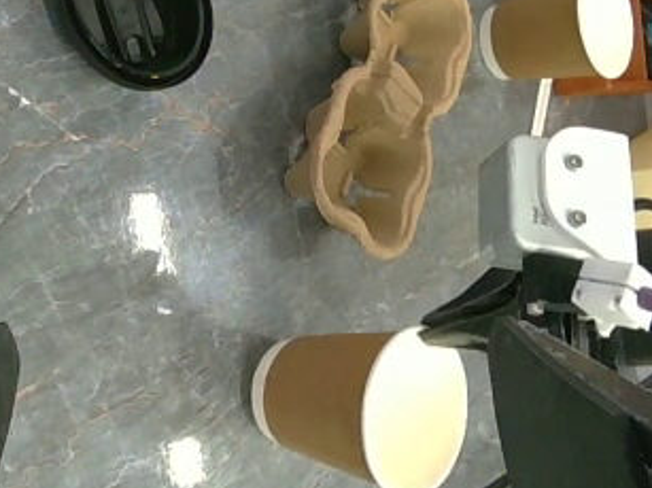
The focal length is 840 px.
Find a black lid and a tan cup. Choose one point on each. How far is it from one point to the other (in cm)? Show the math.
Black lid: pixel (130, 7), depth ~ 42.6 cm
Tan cup: pixel (370, 406), depth ~ 40.2 cm
Gap across the image ~ 23.2 cm
Depth gap = 42.6 - 40.2 = 2.4 cm
Total distance = sqrt(gap across the image**2 + depth gap**2) = sqrt(23.2**2 + 2.4**2) = 23.3 cm
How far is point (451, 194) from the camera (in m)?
0.633
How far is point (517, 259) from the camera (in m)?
0.272
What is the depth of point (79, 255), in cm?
41.0
